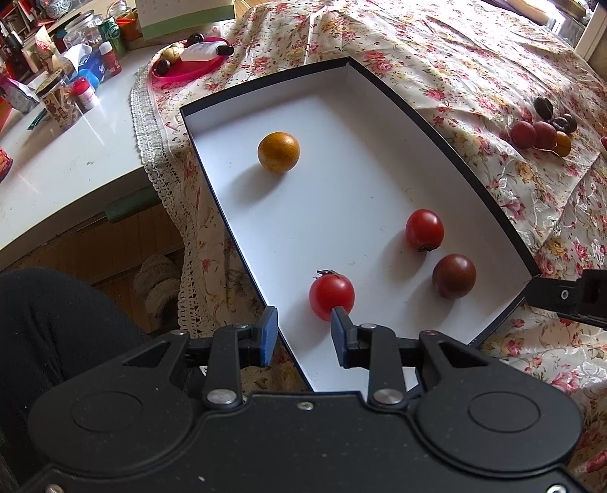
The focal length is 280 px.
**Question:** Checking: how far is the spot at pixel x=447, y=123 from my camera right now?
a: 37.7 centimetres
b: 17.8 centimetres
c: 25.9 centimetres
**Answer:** c

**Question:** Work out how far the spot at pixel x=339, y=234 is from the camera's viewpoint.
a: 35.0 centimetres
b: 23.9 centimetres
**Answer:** b

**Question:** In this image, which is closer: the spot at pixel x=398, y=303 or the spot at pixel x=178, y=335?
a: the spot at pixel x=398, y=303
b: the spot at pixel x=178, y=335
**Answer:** b

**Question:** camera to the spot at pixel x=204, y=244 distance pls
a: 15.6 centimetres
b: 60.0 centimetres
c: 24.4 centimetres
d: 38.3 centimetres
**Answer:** c

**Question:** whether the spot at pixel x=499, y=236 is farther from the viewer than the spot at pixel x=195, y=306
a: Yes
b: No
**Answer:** b

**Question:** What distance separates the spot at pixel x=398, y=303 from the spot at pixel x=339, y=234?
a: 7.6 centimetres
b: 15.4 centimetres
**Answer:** a

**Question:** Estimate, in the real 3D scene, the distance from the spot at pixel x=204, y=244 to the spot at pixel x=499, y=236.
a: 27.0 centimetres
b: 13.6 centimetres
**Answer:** a

